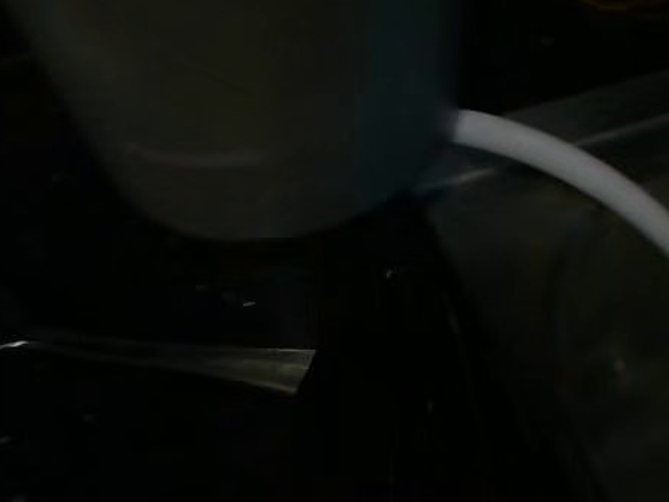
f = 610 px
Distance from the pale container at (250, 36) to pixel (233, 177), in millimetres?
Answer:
27 mm
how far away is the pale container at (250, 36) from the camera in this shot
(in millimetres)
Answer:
74 mm
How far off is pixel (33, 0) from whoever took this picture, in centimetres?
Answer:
7.4 cm
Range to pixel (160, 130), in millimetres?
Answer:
89 mm
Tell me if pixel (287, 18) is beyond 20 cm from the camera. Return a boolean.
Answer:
False
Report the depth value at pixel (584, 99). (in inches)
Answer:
7.6 in
